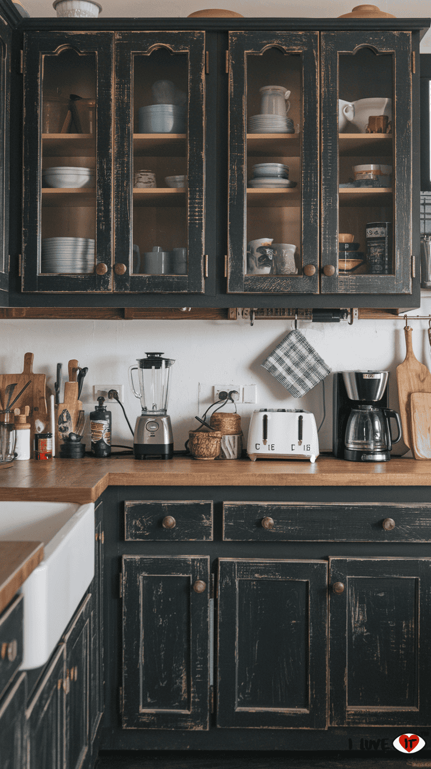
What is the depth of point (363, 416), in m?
2.22
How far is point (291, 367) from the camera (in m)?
2.41
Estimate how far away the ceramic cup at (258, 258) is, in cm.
210.7
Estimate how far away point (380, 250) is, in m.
2.10
